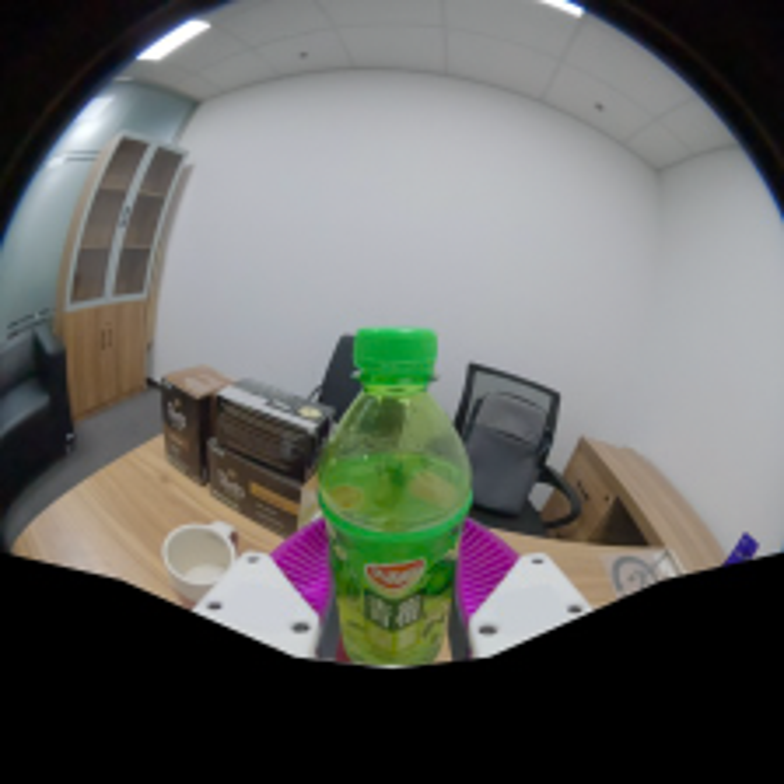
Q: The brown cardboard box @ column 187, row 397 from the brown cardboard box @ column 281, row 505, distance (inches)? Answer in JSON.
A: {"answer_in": 7.3}
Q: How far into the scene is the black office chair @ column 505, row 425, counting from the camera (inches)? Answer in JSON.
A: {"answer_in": 40.2}
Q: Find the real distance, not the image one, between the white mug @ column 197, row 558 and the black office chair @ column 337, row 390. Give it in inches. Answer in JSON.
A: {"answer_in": 42.7}
